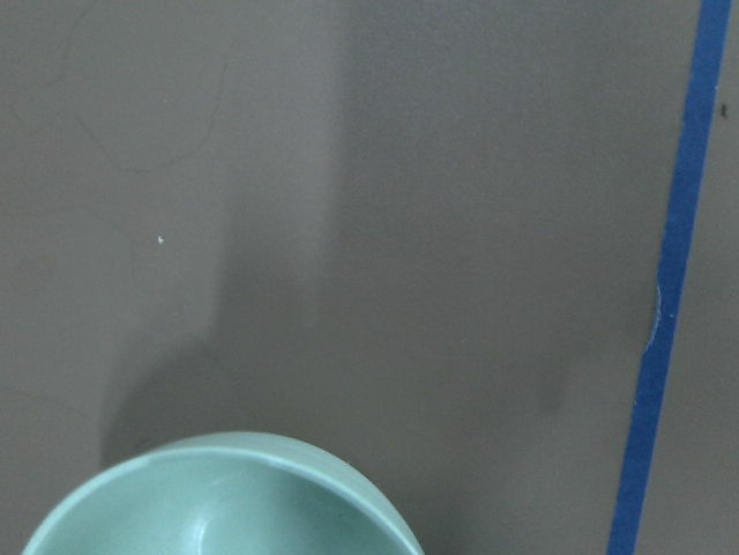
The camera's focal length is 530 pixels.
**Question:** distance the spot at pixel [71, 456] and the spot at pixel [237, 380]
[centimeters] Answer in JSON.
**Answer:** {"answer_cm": 8}

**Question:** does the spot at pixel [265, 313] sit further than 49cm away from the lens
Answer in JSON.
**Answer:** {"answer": false}

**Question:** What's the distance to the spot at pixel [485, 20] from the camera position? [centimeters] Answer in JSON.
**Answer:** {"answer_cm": 19}

